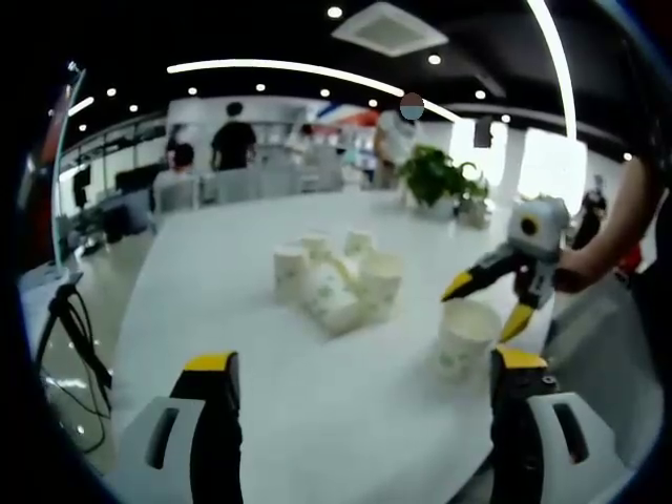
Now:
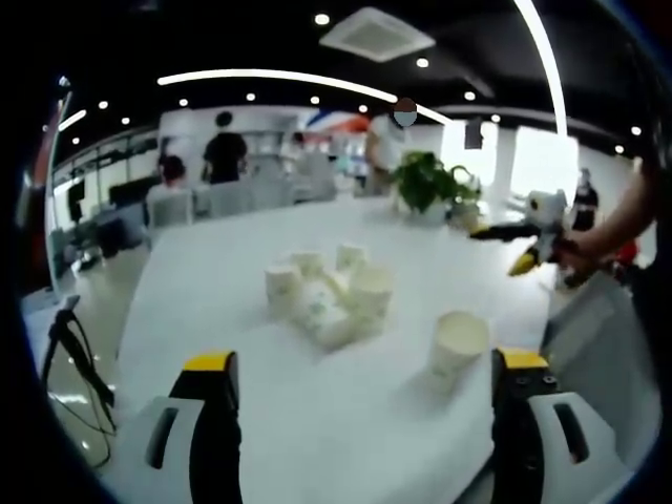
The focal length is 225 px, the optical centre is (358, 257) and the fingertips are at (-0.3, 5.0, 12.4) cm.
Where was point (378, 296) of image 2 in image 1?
[387, 282]
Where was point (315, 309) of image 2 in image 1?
[323, 292]
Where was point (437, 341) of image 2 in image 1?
[444, 329]
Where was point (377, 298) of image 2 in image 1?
[386, 284]
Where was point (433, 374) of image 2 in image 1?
[439, 362]
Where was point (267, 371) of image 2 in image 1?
[271, 354]
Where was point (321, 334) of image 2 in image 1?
[328, 318]
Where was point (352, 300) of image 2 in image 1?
[360, 285]
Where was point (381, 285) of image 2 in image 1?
[390, 271]
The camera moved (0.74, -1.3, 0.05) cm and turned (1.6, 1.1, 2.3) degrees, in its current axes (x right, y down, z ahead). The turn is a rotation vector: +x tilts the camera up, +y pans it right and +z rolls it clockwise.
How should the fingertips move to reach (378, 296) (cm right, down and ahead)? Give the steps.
Match in image 1: (387, 282)
Lens distortion: small
Corrected for the turn = (387, 282) rotated by (-1.6, -1.1, -2.3) degrees = (384, 287)
Parallax in y = 287 - 296 = -9 px, too small to triangulate
Depth ≈ 28.6 cm
Right of the camera = (x - centre x) · depth / focal length = (378 - 358) · 28.6 / 225 = 2.5 cm
Down from the camera = (y - centre y) · depth / focal length = (296 - 257) · 28.6 / 225 = 5.0 cm
Offset = (right, down, depth) - fingertips = (2.5, 5.0, 28.6) - (-0.3, 5.0, 12.4) = (2.8, 0.0, 16.2) cm
Between the fingers? no
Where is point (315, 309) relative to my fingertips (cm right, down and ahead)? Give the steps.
Match in image 1: (323, 292)
Lens distortion: small
Corrected for the turn = (323, 292) rotated by (-1.6, -1.1, -2.3) degrees = (320, 300)
Parallax in y = 300 - 309 = -9 px, too small to triangulate
Depth ≈ 29.1 cm
Right of the camera ≈ -5.7 cm
Down from the camera ≈ 6.8 cm
Offset = (right, down, depth) - fingertips = (-5.7, 6.8, 29.1) - (-0.3, 5.0, 12.4) = (-5.4, 1.8, 16.7) cm
Between the fingers? no
